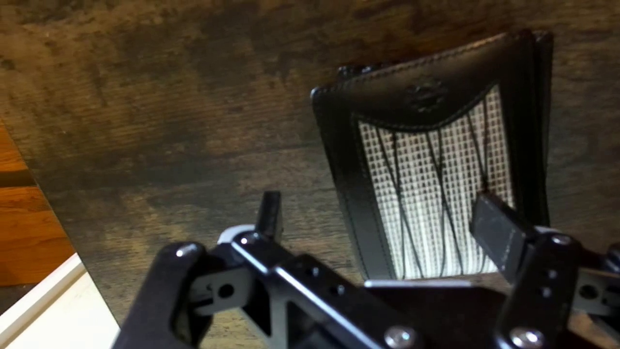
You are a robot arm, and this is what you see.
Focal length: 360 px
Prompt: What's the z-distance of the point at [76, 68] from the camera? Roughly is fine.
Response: 191 millimetres

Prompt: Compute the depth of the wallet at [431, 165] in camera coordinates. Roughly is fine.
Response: 152 millimetres

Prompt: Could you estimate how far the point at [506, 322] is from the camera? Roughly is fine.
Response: 73 millimetres

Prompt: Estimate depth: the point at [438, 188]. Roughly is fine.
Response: 155 millimetres

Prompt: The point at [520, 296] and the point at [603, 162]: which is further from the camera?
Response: The point at [603, 162]

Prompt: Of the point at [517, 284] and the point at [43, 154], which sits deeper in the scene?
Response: The point at [43, 154]

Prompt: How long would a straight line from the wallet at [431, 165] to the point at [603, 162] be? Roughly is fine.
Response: 87 millimetres

